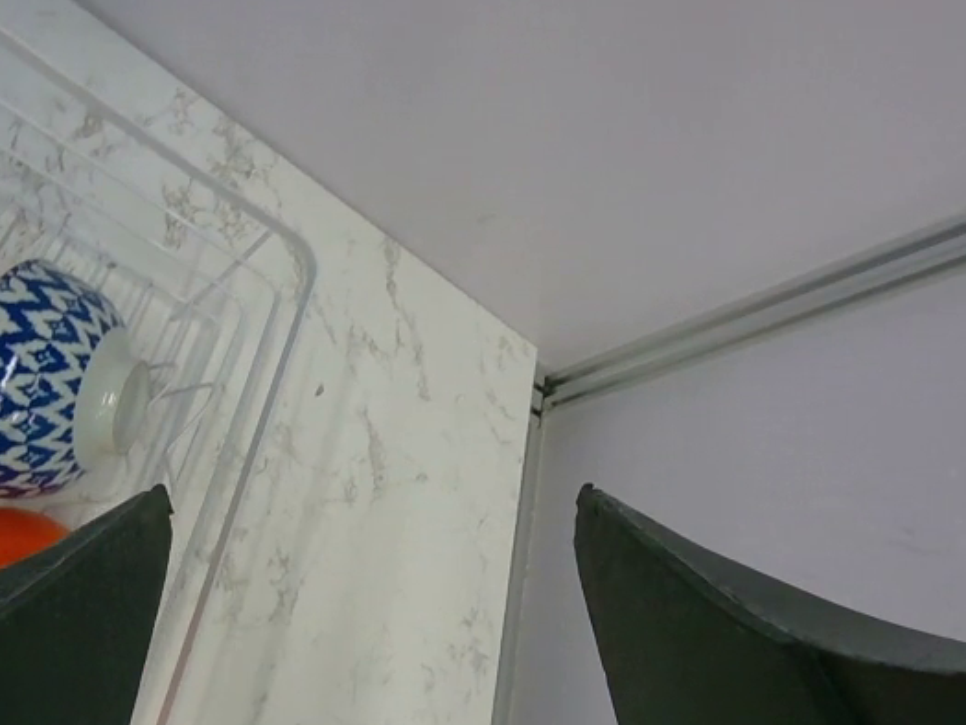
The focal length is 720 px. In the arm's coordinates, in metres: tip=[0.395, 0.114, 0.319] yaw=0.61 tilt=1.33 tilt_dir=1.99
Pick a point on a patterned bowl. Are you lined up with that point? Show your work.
Patterned bowl: at (30, 378)
Spot straight below the gripper: (14, 633)
Gap right in the picture ≈ -0.038 m (measured in the arm's xy plane; from this camera angle, the point appears right of the landing spot)
Gap up in the picture ≈ 0.087 m
Picture right, in the arm's axes = (cos(yaw), sin(yaw)) = (cos(0.61), sin(0.61)) = (0.820, 0.573)
Picture up, in the arm's axes = (-sin(yaw), cos(yaw)) = (-0.573, 0.820)
Move = gap right × picture right + gap up × picture up = -0.038 × (0.820, 0.573) + 0.087 × (-0.573, 0.820) = (-0.081, 0.050) m
Goal = tip + move = (0.395, 0.114) + (-0.081, 0.050) = (0.314, 0.164) m
Length of the move = √((-0.081)² + 0.050²) = 0.095 m
Lined up (within 0.02 m)? 0.095 ≥ 0.02, so no
